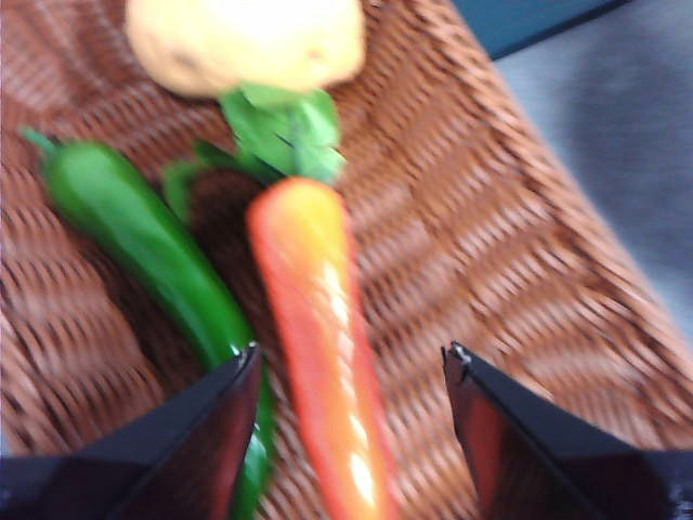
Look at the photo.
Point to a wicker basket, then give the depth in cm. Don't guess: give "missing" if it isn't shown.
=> column 487, row 294, 21 centimetres
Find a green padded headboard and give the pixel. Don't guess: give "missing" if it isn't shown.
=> missing
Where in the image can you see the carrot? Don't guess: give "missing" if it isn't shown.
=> column 319, row 337
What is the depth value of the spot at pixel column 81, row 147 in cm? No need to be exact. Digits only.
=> 19
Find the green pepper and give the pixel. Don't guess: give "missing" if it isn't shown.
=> column 142, row 249
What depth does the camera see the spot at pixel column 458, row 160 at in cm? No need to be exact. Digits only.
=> 21
